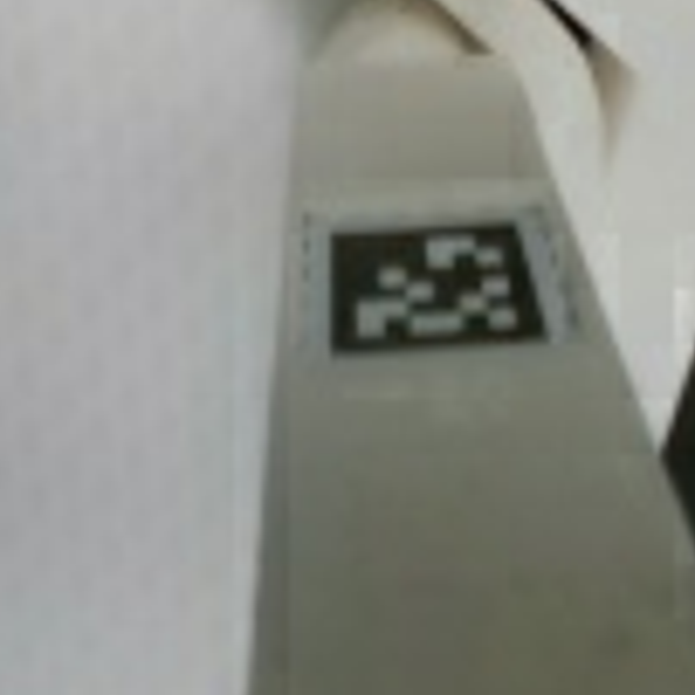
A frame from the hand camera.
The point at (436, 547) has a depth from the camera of 7.9 centimetres.
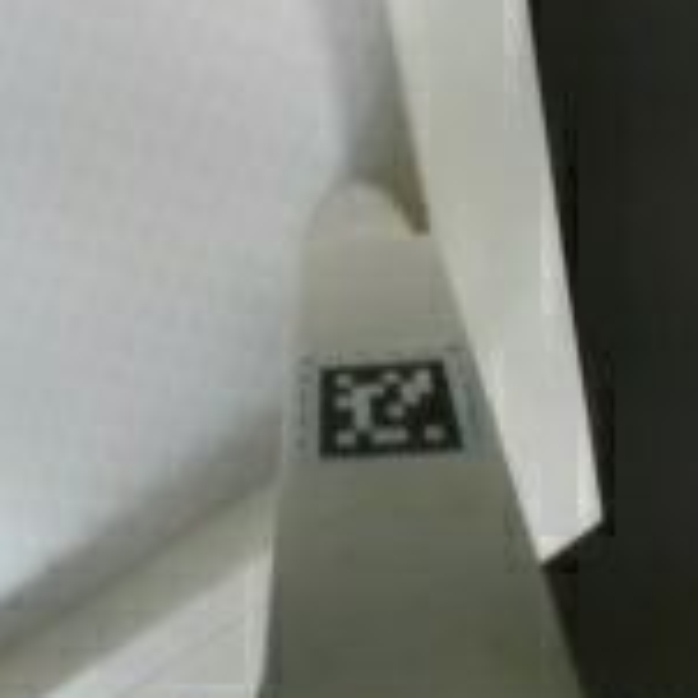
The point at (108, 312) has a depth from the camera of 19.0 centimetres.
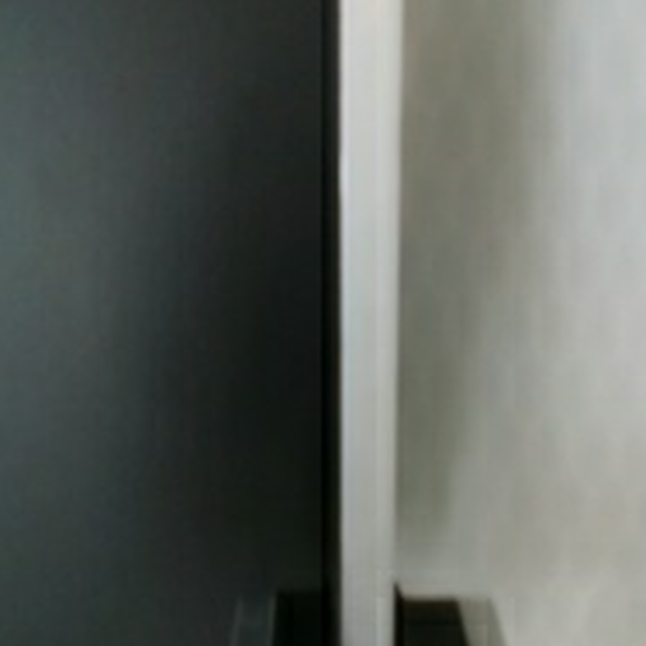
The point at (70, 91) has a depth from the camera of 10.5 centimetres.
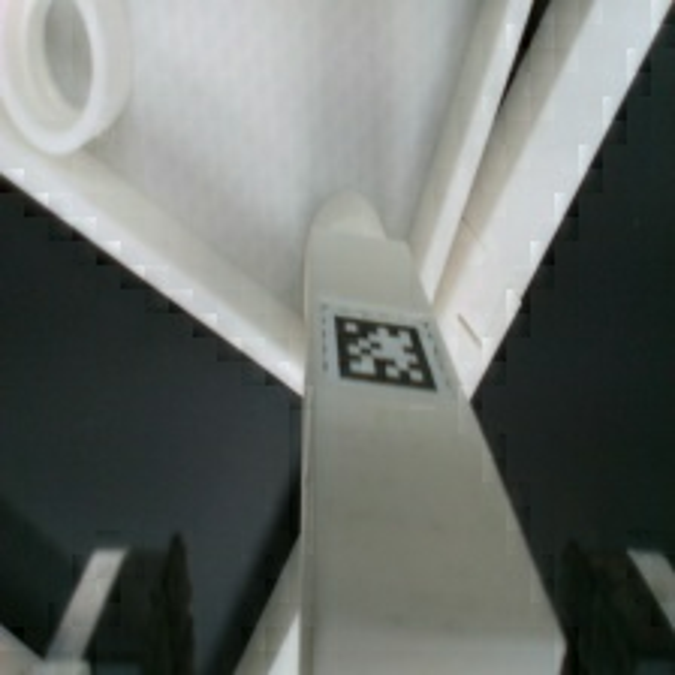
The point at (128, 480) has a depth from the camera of 20.0 centimetres.
